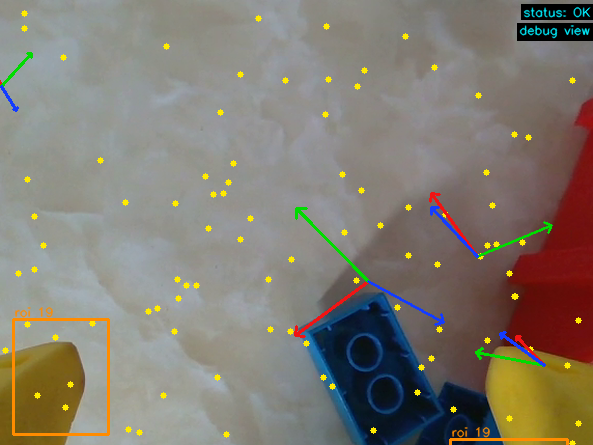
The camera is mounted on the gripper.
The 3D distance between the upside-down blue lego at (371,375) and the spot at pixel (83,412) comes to 4.1 in.
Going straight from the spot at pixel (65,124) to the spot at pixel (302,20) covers 4.5 in.
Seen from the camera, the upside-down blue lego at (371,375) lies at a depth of 5.8 in.
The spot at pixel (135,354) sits 5.9 in from the camera.
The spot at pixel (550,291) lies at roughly 6.5 in from the camera.
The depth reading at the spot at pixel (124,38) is 6.8 in.
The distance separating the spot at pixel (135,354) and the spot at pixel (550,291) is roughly 6.4 in.
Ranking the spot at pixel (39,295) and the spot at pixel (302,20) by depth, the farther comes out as the spot at pixel (302,20).
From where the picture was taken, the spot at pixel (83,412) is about 5.7 in away.
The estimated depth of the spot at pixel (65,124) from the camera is 6.3 in.
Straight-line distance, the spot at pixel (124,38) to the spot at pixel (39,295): 4.4 in.
